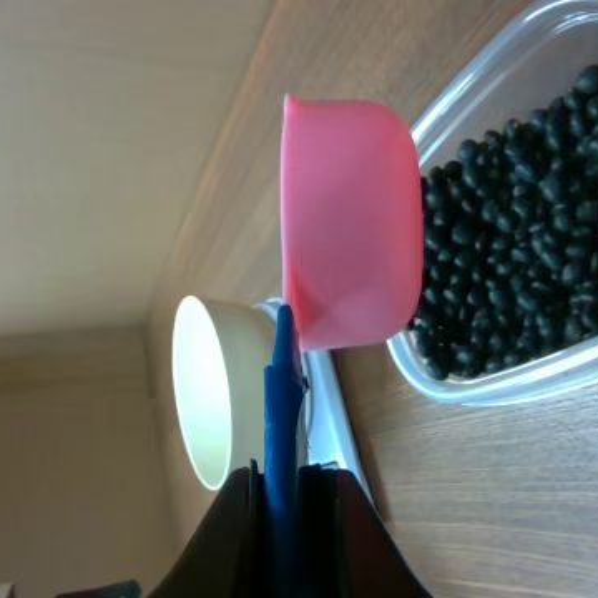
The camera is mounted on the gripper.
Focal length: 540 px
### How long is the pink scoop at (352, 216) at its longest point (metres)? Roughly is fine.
0.06 m

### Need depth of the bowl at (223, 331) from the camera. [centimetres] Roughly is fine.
41 cm

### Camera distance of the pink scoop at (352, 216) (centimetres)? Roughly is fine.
13 cm

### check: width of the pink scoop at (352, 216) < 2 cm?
no

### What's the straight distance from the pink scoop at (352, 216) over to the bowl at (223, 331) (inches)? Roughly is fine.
12 in

